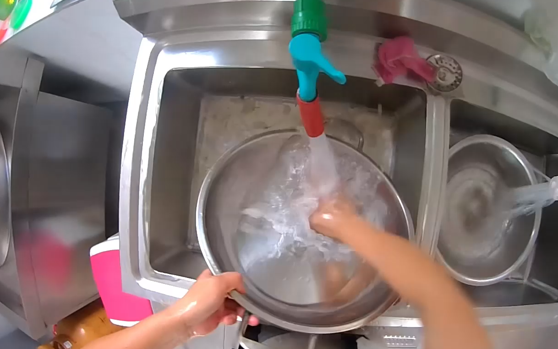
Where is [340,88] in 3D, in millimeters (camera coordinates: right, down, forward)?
(144, -205, 628)

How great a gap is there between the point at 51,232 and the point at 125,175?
1.242ft

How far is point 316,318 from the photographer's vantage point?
37.5 centimetres

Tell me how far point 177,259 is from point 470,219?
0.717 meters

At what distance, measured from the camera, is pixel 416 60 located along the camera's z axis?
0.421 metres

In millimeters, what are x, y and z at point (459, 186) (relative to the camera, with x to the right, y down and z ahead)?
(467, 17, 621)

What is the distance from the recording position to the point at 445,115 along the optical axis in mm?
448

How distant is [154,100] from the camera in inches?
19.96

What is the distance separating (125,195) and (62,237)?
1.062ft

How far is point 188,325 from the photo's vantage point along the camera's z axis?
276 millimetres

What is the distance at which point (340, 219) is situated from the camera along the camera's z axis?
0.459 meters

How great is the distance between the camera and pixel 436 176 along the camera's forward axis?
45.3cm

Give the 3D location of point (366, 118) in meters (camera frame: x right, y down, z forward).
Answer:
(0.208, -0.137, 0.646)

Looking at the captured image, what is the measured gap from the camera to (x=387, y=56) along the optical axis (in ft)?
1.406

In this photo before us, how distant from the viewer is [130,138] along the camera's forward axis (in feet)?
1.662
